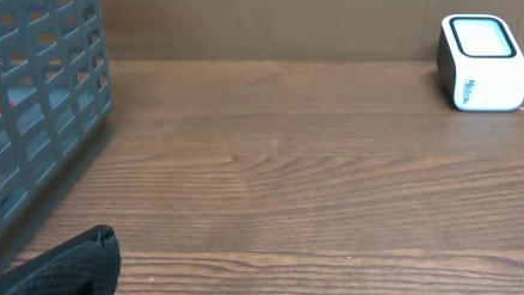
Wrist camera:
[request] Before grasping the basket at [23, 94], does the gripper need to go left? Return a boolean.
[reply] true
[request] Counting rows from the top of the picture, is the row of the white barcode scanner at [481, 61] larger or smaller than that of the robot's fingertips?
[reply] smaller
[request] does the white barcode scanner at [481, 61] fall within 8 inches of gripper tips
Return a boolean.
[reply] false
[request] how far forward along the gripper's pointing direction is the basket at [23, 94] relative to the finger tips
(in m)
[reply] 0.181
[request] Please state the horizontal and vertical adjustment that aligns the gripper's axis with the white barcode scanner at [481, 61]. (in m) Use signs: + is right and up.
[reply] 0.197, -0.080
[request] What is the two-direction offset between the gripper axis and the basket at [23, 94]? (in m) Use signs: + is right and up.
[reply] -0.211, -0.039
